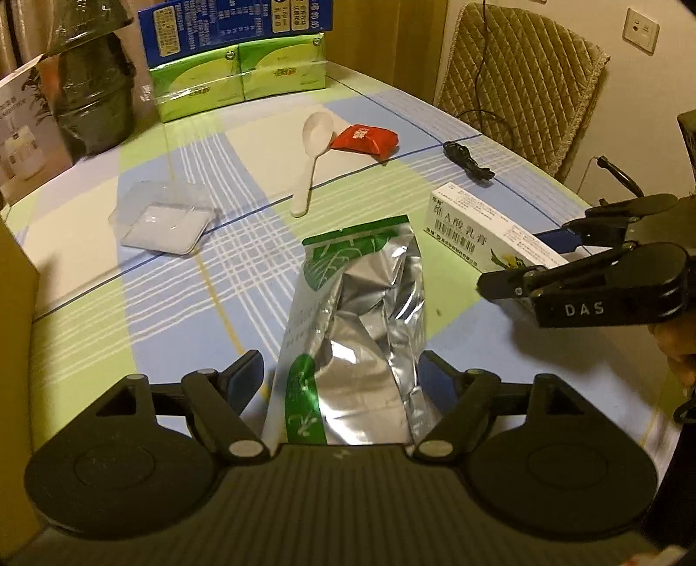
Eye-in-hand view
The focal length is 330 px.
Checking: how far is the silver foil bag at pixel (355, 335) from my camera right now? Roughly 0.127 meters.
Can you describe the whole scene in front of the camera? A silver foil bag with green printing lies on a table with a plaid cloth in blue, green and white, just beyond the black gripper at the bottom. Around it are a white plastic spoon, a small red packet, a clear plastic container and a small white box held by another black gripper on the right. Behind them are green packs with a blue box on top, and a quilted chair stands by the wall.
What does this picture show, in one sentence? It shows a black gripper facing a silver and green foil bag on a plaid-covered table, while a second gripper on the right holds a small white box.
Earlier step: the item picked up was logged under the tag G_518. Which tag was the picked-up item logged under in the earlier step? G_518
How much deeper does the padded chair at pixel (518, 74) sit in the image than the spot at (581, 414)? 0.531 meters, approximately.
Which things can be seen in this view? A foil bag, a white spoon, a red packet, a clear plastic container, a white box, green packs, a blue box, a black cable, a quilted chair and two black grippers.
